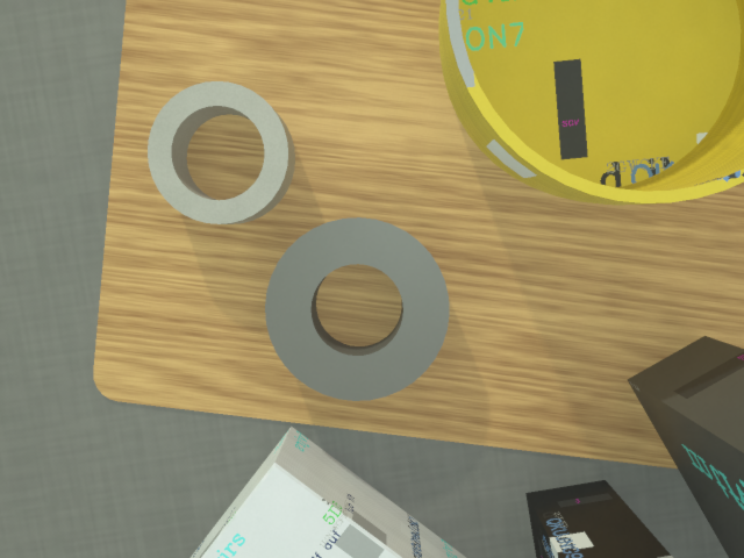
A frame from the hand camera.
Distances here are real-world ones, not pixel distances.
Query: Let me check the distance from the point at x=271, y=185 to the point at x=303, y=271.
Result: Roughly 1.2 inches.
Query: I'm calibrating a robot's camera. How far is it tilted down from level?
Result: Roughly 86 deg.
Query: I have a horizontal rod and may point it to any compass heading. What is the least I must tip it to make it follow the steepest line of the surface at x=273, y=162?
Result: Roughly 0 deg.
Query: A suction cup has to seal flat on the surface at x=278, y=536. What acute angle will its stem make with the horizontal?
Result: Roughly 90 deg.
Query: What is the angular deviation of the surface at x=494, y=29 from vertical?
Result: Roughly 90 deg.
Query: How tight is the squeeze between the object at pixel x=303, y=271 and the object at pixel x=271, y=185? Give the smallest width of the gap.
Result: Roughly 0.6 inches.
